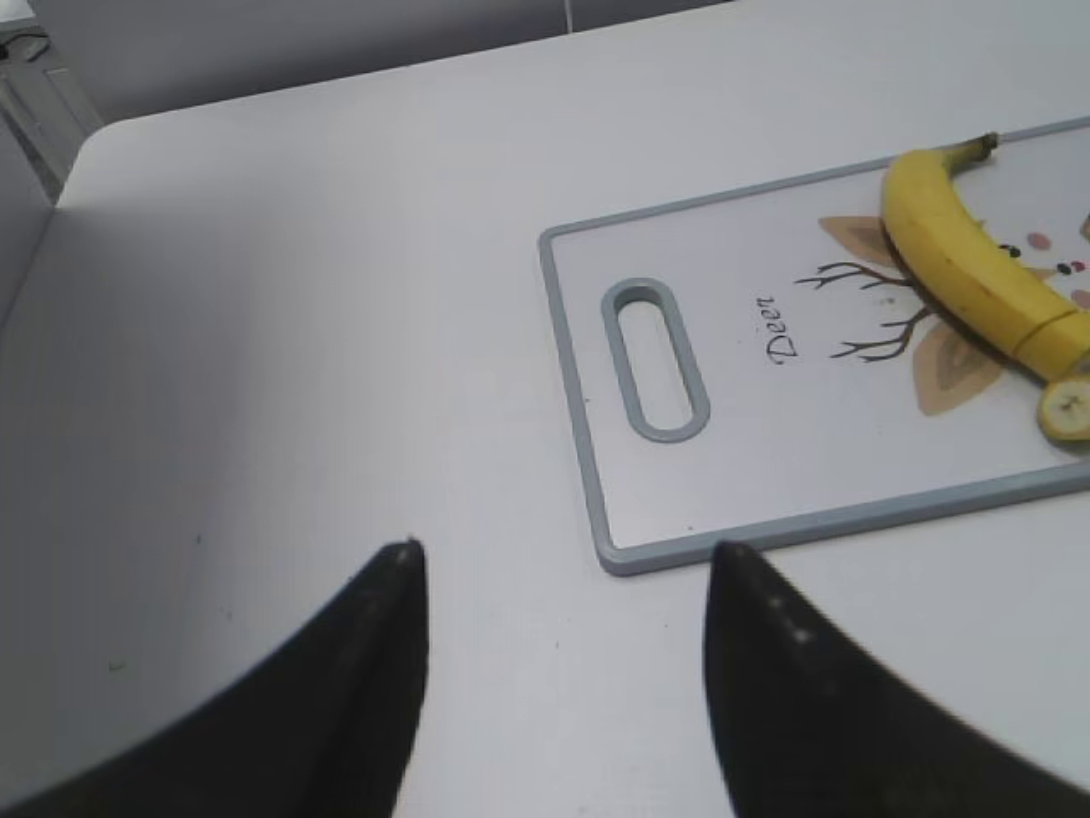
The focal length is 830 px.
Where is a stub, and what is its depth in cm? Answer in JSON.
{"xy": [1067, 411], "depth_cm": 35.8}
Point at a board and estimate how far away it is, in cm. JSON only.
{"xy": [751, 460], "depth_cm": 37.7}
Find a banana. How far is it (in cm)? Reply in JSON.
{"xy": [969, 256], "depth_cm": 39.1}
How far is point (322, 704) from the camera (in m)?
0.078
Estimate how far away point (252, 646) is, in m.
0.352
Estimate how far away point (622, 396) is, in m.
0.409
